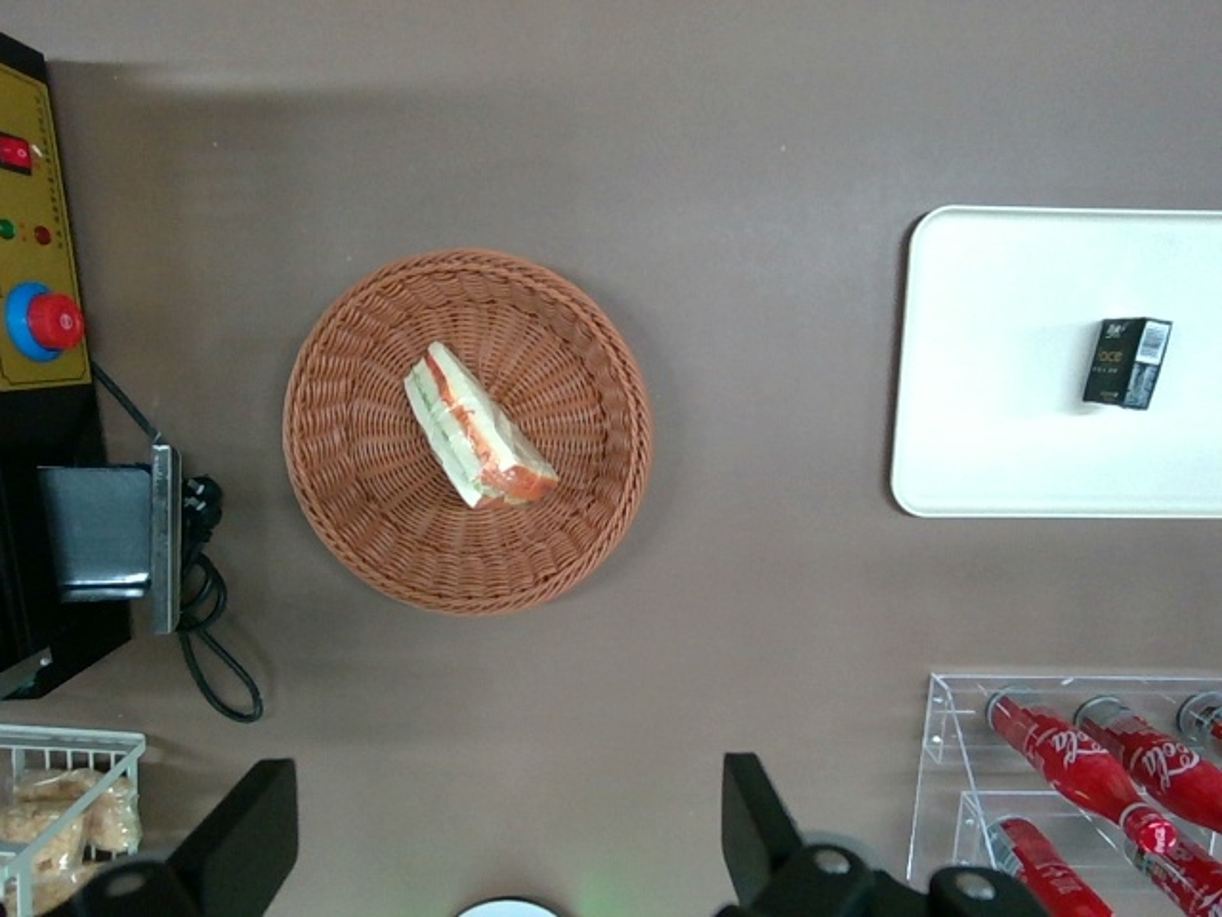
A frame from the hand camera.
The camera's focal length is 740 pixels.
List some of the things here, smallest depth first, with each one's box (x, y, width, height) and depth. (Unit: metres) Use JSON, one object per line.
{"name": "wrapped sandwich", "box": [405, 342, 153, 166], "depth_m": 0.539}
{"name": "red bottle", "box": [1075, 697, 147, 134], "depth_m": 0.563}
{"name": "red bottle", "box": [987, 692, 189, 162], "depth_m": 0.577}
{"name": "small black box", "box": [1083, 317, 89, 94], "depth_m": 0.605}
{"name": "round wicker basket", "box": [283, 250, 370, 365], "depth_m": 0.629}
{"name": "plastic-wrapped bread", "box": [0, 800, 86, 73], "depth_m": 0.633}
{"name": "red bottle", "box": [987, 818, 128, 99], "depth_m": 0.633}
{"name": "white tray", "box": [892, 206, 330, 312], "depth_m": 0.636}
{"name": "plastic-wrapped bread", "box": [13, 768, 130, 86], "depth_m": 0.639}
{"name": "white plastic basket", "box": [0, 726, 147, 191], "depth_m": 0.672}
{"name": "clear plastic bin", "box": [907, 674, 315, 243], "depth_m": 0.699}

